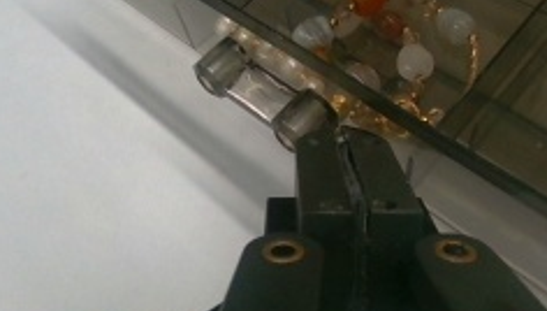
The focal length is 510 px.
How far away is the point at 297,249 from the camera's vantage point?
0.232ft

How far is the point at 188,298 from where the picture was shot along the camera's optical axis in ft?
0.495

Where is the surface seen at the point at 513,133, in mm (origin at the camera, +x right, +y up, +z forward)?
(81, 7, 166)

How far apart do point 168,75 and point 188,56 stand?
11mm

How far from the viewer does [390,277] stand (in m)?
0.077

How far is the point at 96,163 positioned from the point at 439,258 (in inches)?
5.50

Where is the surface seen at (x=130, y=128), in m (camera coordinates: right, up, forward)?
(-0.051, 0.010, 0.183)

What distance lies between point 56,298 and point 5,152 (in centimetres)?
6.2

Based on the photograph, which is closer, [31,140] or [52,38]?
[31,140]

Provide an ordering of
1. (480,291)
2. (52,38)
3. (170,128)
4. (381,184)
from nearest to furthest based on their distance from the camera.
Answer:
(480,291) < (381,184) < (170,128) < (52,38)

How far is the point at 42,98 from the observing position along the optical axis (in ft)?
0.646

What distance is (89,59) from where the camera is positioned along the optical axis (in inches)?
7.98

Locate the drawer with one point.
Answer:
(453, 152)

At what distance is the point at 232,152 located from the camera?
0.561 feet

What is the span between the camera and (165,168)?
173 millimetres

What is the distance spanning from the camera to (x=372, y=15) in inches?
7.57

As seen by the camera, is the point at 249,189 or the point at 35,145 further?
the point at 35,145

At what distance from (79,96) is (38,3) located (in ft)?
0.199
